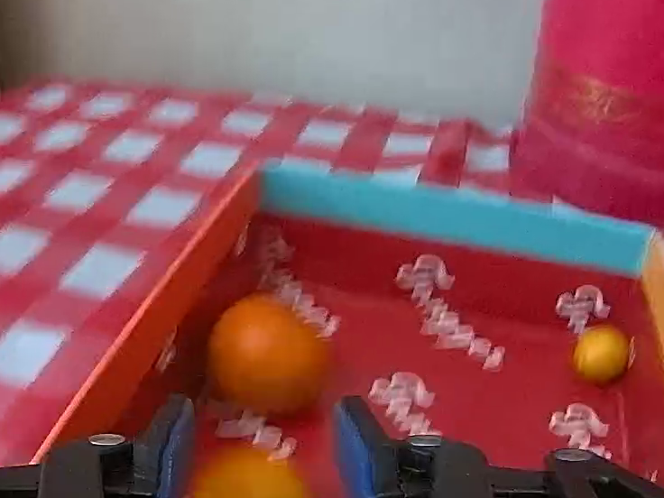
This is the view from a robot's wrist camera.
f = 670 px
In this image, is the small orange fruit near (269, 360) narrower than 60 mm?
Yes.
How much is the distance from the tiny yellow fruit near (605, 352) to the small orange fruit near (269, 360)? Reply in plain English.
Measured in 3D, the distance from the tiny yellow fruit near (605, 352) to the small orange fruit near (269, 360) is 131 mm.
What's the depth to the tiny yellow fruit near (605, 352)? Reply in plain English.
The tiny yellow fruit near (605, 352) has a depth from the camera of 232 mm.
